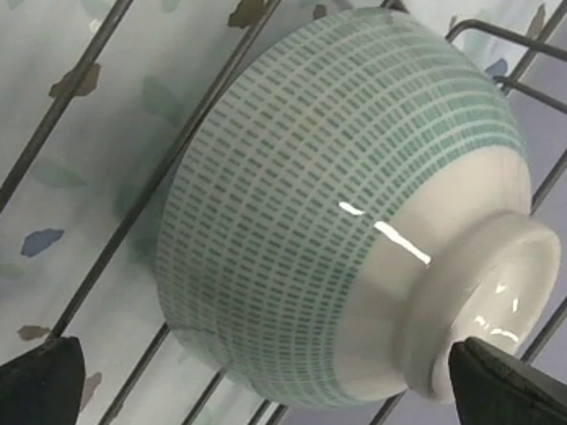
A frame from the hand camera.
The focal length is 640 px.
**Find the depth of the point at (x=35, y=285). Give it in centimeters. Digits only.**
16.4

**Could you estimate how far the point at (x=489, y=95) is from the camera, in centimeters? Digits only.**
15.5

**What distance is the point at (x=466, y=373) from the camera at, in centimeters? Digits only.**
13.4

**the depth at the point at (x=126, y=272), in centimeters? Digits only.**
18.3

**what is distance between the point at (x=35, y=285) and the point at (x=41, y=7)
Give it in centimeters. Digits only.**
6.9

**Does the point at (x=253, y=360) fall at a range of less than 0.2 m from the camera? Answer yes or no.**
yes

